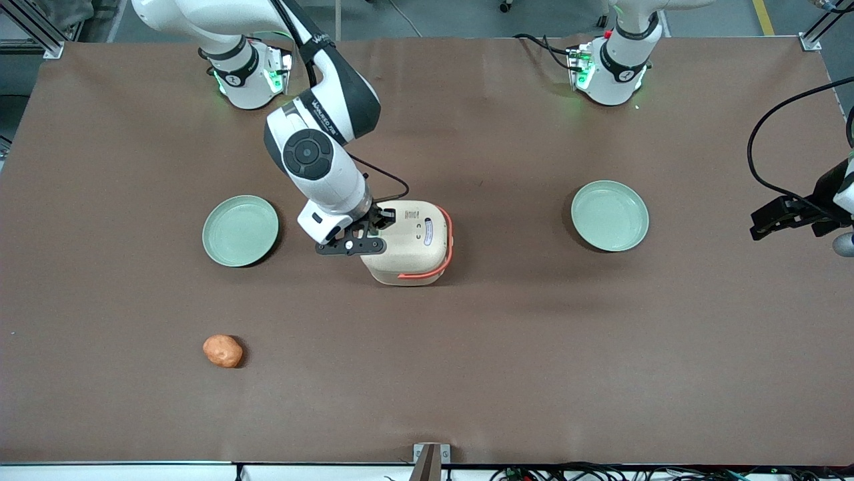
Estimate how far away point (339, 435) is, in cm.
97.9
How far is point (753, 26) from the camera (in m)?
2.426
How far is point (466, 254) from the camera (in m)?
1.122
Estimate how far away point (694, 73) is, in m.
1.313
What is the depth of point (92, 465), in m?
0.967
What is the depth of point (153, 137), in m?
1.266
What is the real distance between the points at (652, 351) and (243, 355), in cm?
96.3
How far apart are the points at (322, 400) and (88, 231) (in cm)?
78.1
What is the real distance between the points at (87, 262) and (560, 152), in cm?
128.6
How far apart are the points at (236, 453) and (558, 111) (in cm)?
119.8
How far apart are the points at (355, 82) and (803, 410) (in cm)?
116.7
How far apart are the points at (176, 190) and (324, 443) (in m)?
0.779
